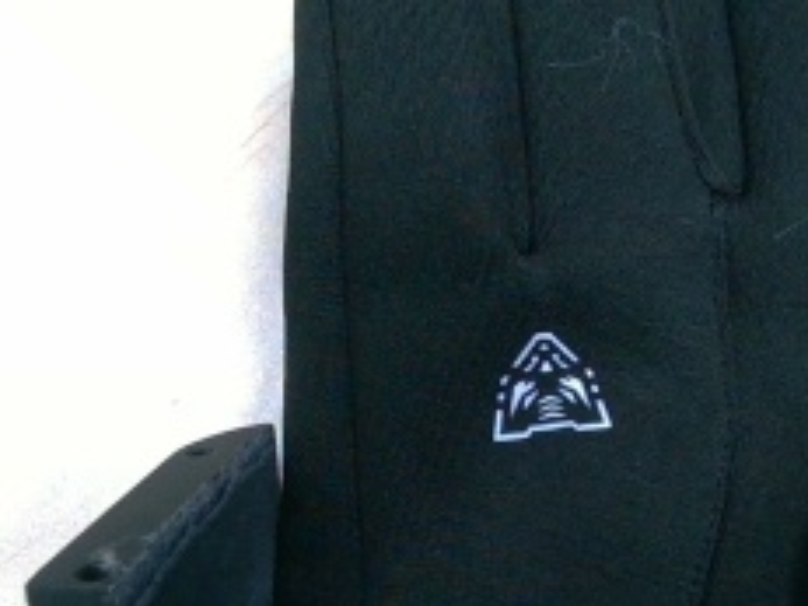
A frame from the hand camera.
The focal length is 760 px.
Toward which side of the image, left or right, must the small white triangular logo move to be horizontally centred?
(A) left
(B) right
Answer: (A) left
To land on the black glove, should the small white triangular logo move up or down on screen?
(A) down
(B) up
Answer: (B) up
Must the black glove go left or right to be in the horizontal centre of the picture?
(A) right
(B) left
Answer: (B) left
